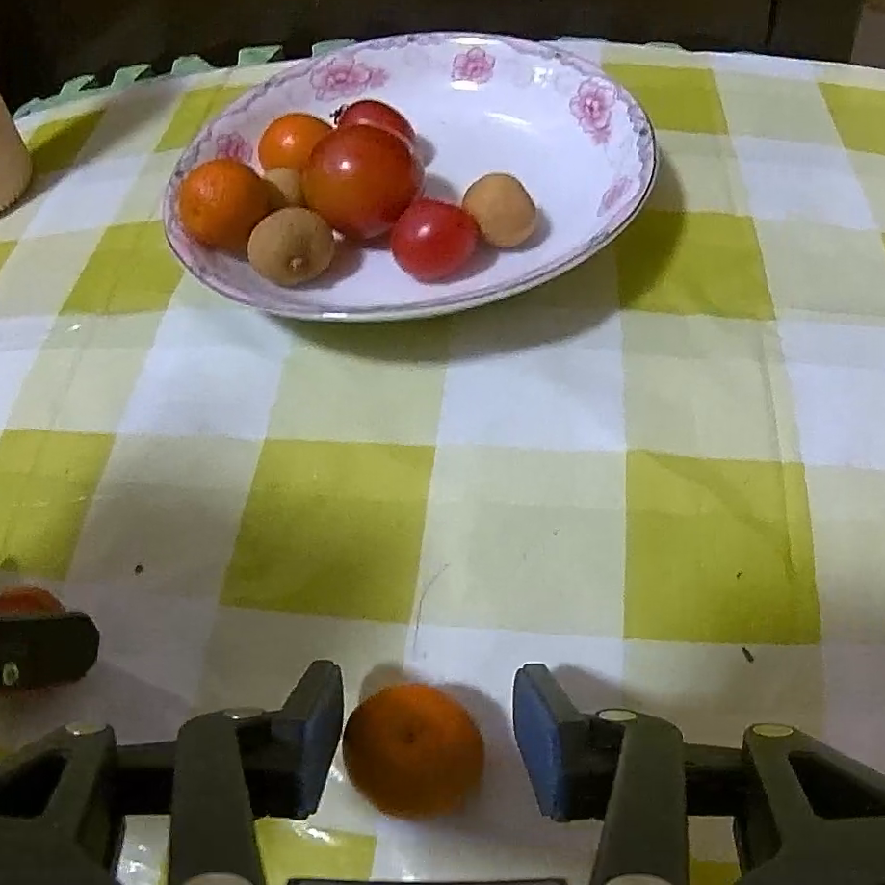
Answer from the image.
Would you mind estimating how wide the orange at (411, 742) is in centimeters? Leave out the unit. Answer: 2.9
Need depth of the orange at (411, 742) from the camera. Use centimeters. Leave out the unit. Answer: 13.4
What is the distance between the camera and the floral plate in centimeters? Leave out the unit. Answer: 27.1
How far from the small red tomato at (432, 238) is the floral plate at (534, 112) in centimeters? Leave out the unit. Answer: 10.4
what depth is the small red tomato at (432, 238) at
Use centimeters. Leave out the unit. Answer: 22.4
